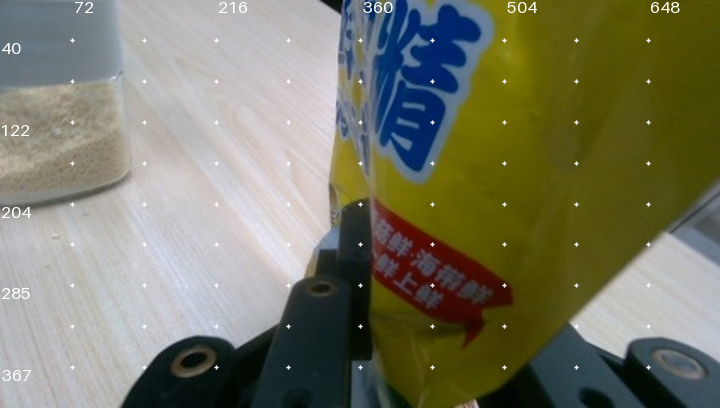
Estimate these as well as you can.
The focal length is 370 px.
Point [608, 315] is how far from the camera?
The depth is 27 cm.
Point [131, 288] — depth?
About 17 cm from the camera.
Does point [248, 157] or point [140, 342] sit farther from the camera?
Point [248, 157], by depth.
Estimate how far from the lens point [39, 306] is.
Roughly 15 cm from the viewpoint.
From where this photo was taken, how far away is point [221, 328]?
Approximately 17 cm.
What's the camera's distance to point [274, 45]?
Close to 44 cm.
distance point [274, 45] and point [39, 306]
That's roughly 37 cm.
